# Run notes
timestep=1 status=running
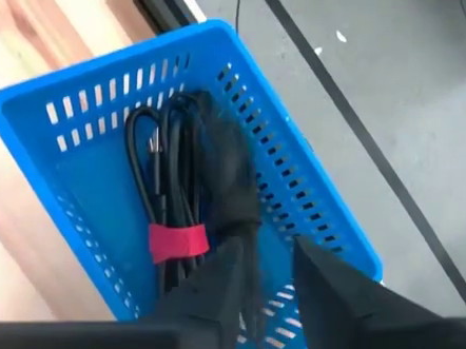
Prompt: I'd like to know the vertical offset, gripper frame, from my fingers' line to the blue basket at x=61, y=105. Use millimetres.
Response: up by 39 millimeters

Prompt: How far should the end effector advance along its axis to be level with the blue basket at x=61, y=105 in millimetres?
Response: roughly 50 millimeters

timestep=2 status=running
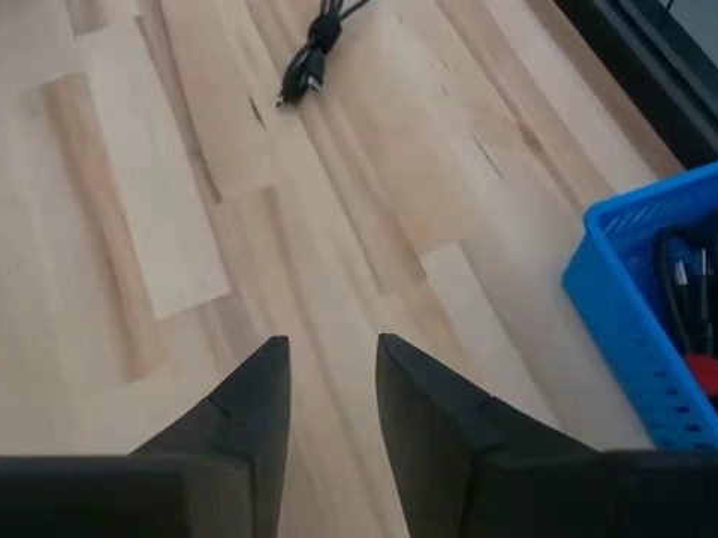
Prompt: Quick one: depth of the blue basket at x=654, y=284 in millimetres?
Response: roughly 230 millimeters

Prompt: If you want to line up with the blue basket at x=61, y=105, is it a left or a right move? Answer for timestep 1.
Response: left

